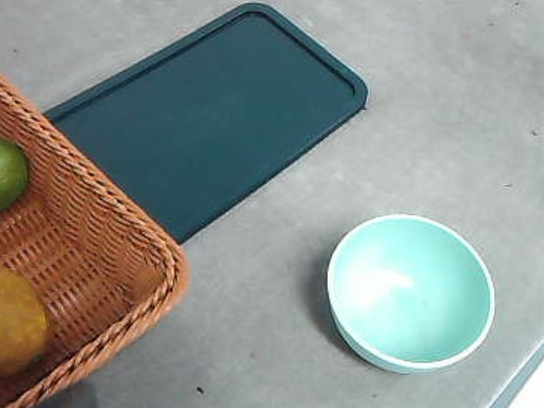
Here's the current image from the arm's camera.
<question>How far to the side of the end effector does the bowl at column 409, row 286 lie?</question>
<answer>4.4 cm to the right</answer>
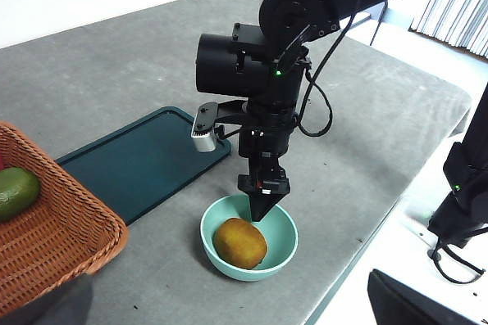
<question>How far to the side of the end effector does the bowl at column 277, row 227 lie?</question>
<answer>5.9 cm to the right</answer>
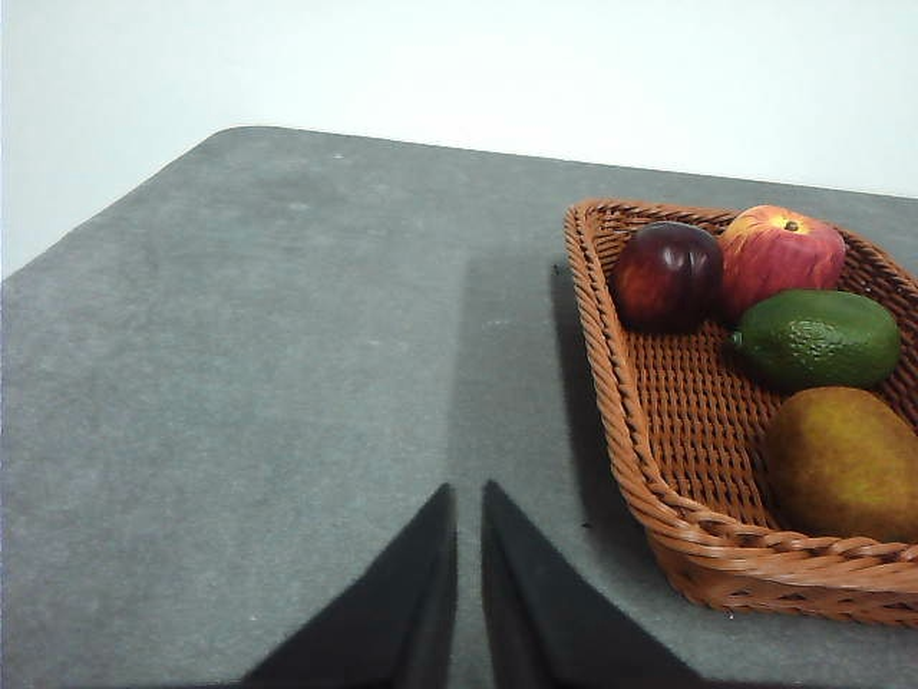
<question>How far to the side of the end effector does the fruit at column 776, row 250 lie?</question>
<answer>16.8 cm to the right</answer>
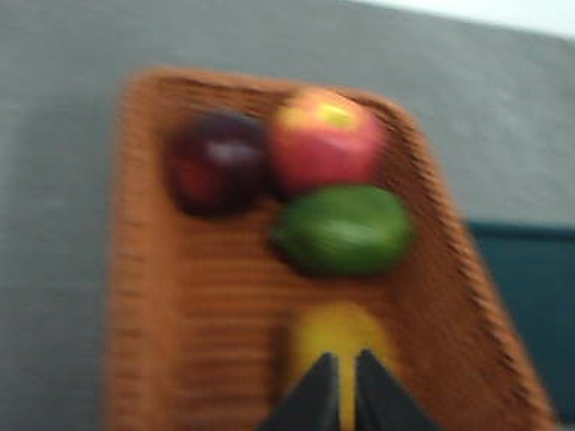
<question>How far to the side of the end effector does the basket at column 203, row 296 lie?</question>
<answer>8.1 cm to the left</answer>
